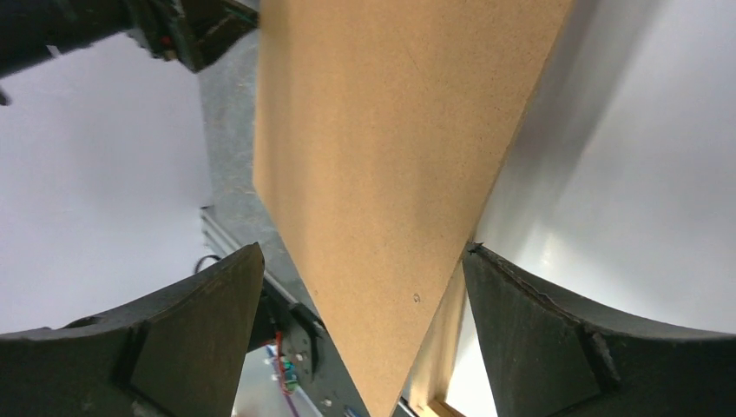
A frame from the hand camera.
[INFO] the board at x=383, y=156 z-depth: 20.0 cm
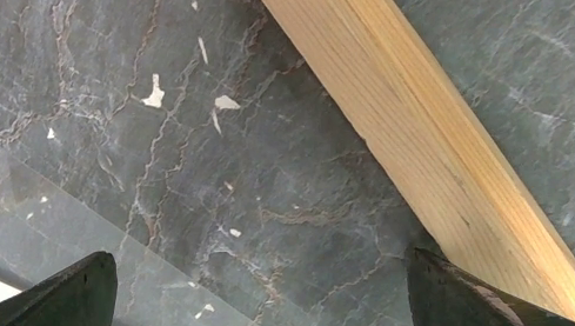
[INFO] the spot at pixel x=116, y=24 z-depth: 16.3 cm
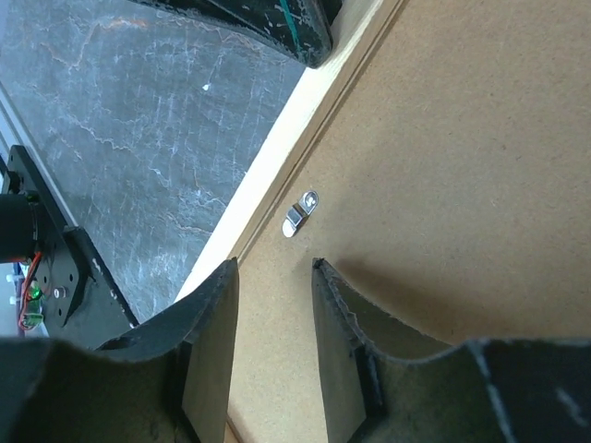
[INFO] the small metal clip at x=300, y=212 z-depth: 16.5 cm
